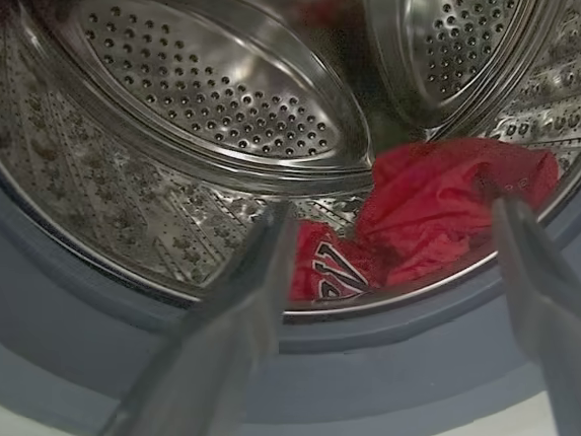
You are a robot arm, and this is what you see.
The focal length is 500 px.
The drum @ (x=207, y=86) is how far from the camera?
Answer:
~56.8 centimetres
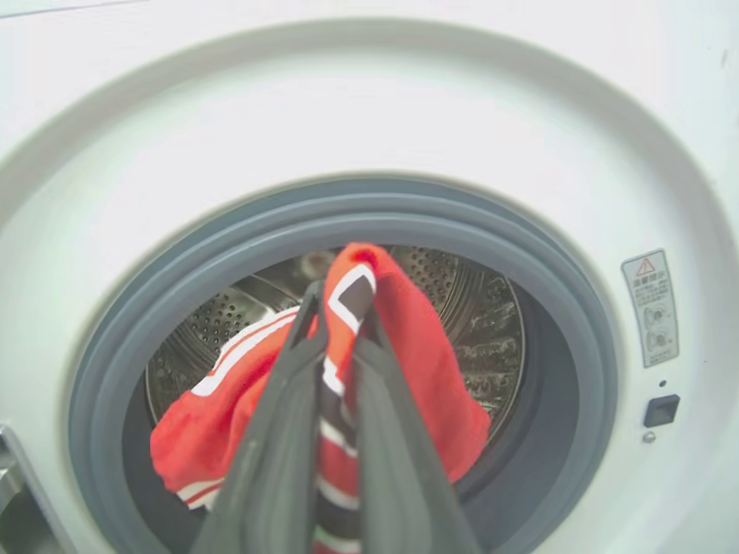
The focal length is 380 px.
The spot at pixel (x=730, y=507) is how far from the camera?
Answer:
~29.6 centimetres
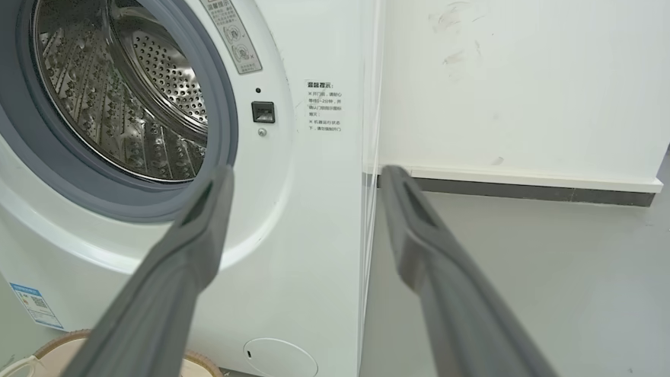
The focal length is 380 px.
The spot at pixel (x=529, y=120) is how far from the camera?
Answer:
~91.8 centimetres
